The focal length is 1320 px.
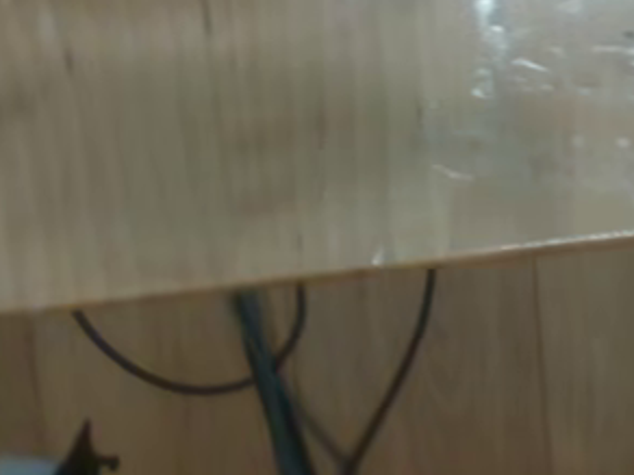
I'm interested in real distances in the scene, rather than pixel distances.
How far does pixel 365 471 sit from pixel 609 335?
0.754ft

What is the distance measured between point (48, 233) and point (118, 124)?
2.5 centimetres

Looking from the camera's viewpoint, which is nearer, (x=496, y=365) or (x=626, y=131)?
(x=626, y=131)

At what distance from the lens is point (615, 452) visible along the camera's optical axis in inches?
43.24

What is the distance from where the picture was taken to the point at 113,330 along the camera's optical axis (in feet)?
3.584

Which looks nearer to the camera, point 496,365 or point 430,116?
point 430,116

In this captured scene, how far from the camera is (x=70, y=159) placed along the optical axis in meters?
0.265

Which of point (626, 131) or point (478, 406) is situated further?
point (478, 406)

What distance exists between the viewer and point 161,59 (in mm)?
261

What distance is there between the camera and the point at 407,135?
265 mm

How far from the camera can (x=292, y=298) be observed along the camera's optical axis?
3.548 feet

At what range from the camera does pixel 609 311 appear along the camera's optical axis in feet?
3.527

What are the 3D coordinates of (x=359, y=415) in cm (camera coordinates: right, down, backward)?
(3.5, 14.6, -109.8)

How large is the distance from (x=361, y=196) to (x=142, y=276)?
4.6cm

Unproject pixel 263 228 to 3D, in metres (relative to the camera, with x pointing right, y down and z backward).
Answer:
(-0.011, -0.002, -0.269)

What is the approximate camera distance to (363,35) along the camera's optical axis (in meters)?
0.260

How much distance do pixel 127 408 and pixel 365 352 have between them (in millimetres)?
197

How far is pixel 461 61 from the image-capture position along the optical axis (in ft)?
0.860

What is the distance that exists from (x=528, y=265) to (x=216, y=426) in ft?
0.939

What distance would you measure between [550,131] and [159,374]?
860 mm

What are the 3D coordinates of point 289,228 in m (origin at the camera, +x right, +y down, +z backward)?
(-0.005, -0.002, -0.269)
